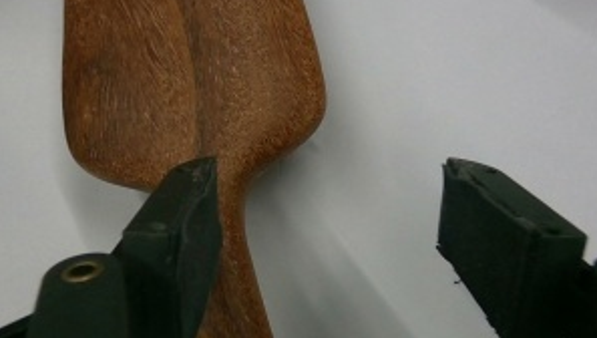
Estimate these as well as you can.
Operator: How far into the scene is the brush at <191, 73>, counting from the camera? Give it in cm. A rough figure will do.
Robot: Approximately 13 cm.
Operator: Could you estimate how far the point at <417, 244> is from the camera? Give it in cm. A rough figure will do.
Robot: Approximately 14 cm.
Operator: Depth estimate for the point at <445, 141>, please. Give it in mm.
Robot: Approximately 159 mm.
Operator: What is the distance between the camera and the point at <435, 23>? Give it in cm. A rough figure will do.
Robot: Approximately 19 cm.
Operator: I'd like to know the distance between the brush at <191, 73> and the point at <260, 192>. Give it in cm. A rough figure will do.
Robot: Approximately 5 cm.
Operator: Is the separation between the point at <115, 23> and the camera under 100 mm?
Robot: No.
